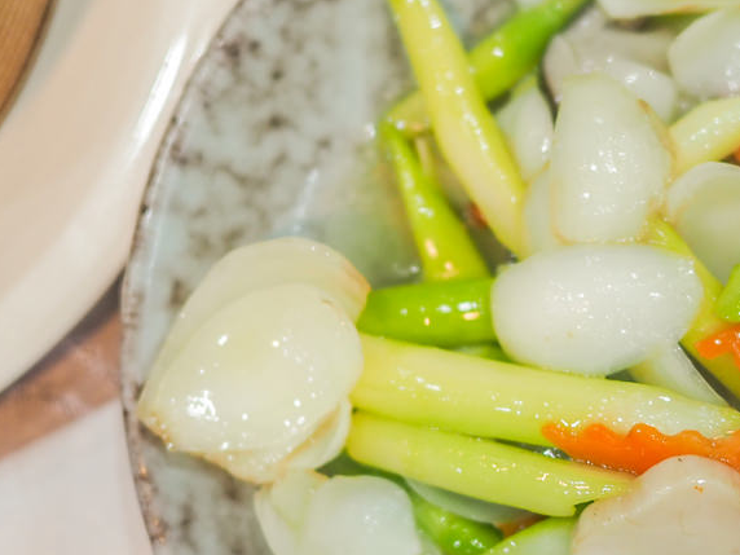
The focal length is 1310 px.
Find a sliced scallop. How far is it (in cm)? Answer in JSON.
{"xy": [258, 379], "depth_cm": 21.0}
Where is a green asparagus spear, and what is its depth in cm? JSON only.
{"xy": [518, 399], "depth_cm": 20.8}
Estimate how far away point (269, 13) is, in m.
0.223
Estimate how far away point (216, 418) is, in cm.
20.8
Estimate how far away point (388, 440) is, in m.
0.213
